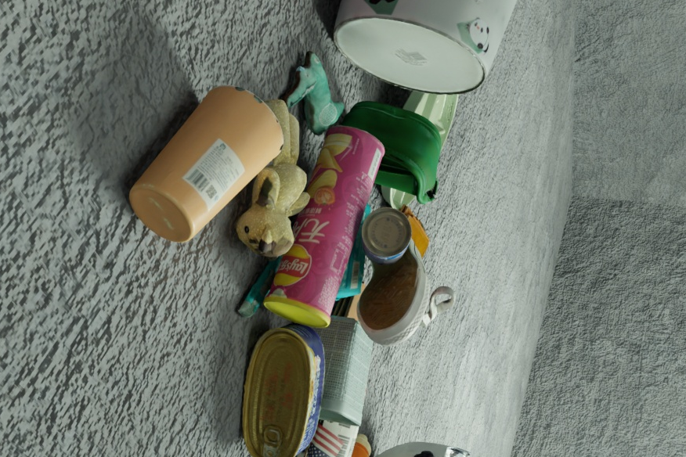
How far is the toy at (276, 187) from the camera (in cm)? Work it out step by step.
Endpoints: (295, 116), (260, 255)
True span: about 13.9 cm
Apparent span = sqrt((295 - 260)^2 + (255 - 116)^2) = 143 px
Focal length: about 720 px
Distance = focal length * true span / apparent span = 720 * 13.9 / 143 = 70.0 cm
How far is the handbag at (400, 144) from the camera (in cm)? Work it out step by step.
Endpoints: (341, 123), (438, 164)
True span: about 13.0 cm
Apparent span = sqrt((438 - 341)^2 + (164 - 123)^2) = 105 px
Distance = focal length * true span / apparent span = 720 * 13.0 / 105 = 89.1 cm
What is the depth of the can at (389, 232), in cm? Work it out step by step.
Endpoints: (386, 207), (386, 264)
True span: about 6.5 cm
Apparent span = 264 - 207 = 57 px
Distance = focal length * true span / apparent span = 720 * 6.5 / 57 = 82.1 cm
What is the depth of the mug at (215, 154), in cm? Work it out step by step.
Endpoints: (144, 224), (265, 103)
True span: about 13.8 cm
Apparent span = sqrt((265 - 144)^2 + (224 - 103)^2) = 171 px
Distance = focal length * true span / apparent span = 720 * 13.8 / 171 = 58.1 cm
